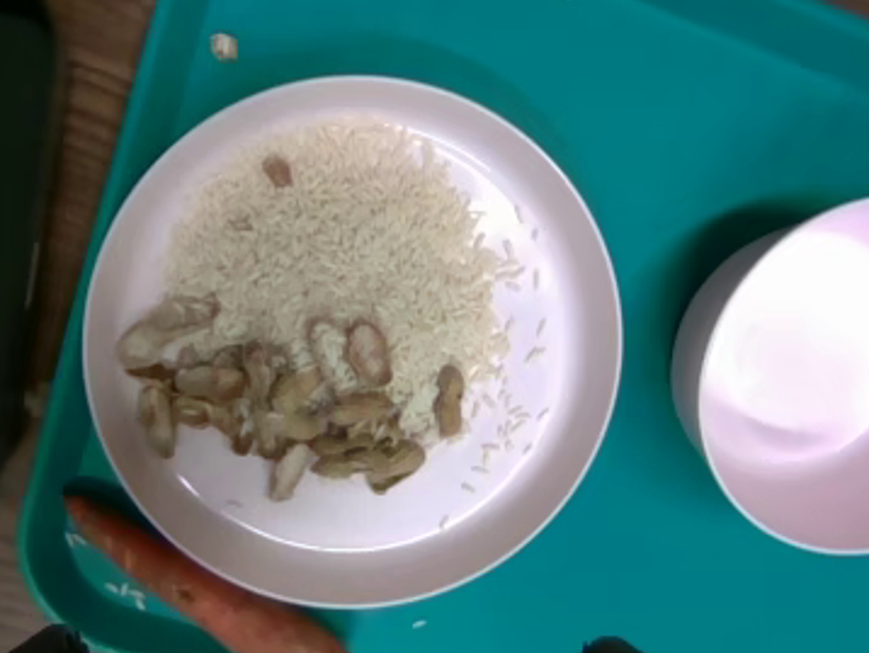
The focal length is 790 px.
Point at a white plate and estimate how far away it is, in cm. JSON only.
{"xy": [343, 547], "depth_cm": 30.7}
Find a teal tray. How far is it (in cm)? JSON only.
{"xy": [731, 110], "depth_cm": 28.1}
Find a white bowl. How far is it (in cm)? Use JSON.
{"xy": [865, 343], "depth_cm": 29.3}
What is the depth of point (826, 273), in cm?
28.4
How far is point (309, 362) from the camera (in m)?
0.276
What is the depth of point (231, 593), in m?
0.293
